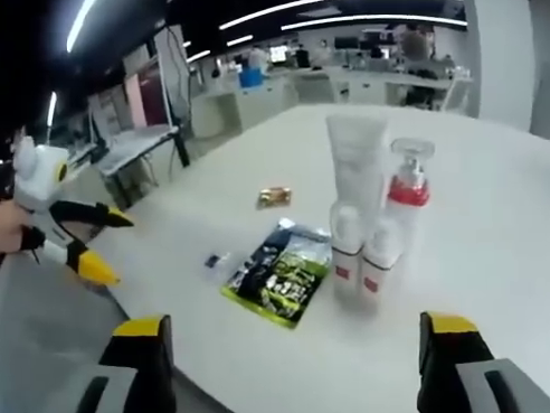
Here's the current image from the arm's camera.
**Question:** What's the camera's distance to pixel <294, 39>? Round it.
**Answer:** 409 centimeters

**Question:** From where this photo was taken, how far away is pixel <392, 212>? Round it.
**Answer:** 20 centimeters

**Question:** What depth would a depth sensor at the camera report for pixel <345, 216>? Round it.
**Answer:** 19 centimeters

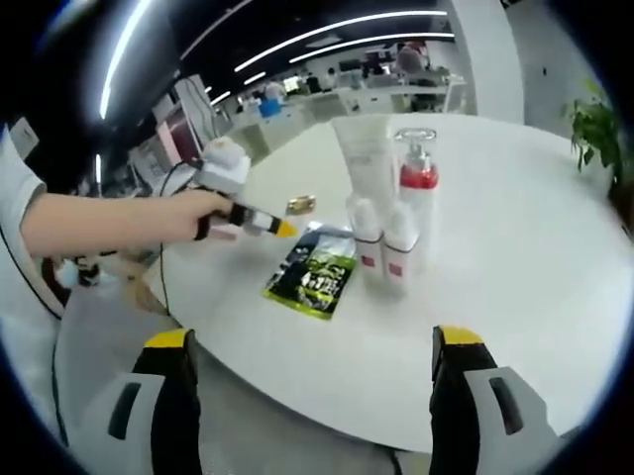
**Question:** What's the camera's distance to pixel <336, 205>? Round it.
**Answer:** 41 centimeters

**Question:** From where this photo was taken, how far away is pixel <371, 307>? Round it.
**Answer:** 23 centimeters

**Question:** What depth would a depth sensor at the camera report for pixel <217, 408>? Round it.
**Answer:** 18 centimeters

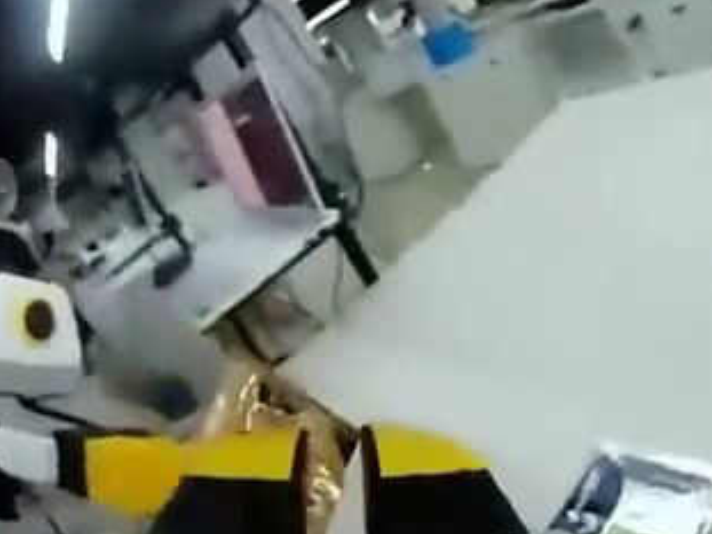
**Question:** What's the camera's distance to pixel <701, 21>? Round it.
**Answer:** 157 centimeters

**Question:** From where this photo was taken, how far away is pixel <417, 470>? Round it.
**Answer:** 9 centimeters

**Question:** What depth would a depth sensor at the camera report for pixel <438, 464>? Round it.
**Answer:** 9 centimeters

